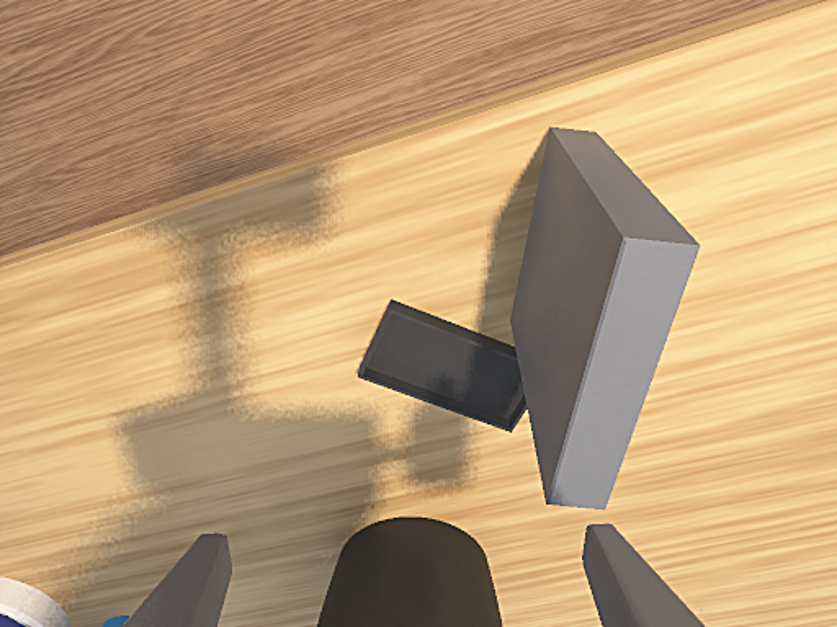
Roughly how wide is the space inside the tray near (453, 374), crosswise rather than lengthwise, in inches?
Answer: Approximately 1.6 inches.
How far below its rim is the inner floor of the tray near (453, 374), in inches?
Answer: Approximately 0.3 inches.
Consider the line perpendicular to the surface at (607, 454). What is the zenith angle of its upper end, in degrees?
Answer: Approximately 0 degrees.
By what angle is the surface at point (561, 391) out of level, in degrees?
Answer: Approximately 90 degrees.
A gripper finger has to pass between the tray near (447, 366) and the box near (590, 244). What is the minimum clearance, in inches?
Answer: Approximately 0.5 inches.
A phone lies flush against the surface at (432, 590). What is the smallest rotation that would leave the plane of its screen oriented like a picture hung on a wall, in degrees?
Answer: Approximately 4 degrees.
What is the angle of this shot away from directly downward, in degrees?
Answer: Approximately 30 degrees.
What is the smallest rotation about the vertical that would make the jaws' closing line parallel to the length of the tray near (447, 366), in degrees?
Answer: Approximately 23 degrees.
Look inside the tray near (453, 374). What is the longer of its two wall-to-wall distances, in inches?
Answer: Approximately 3.3 inches.
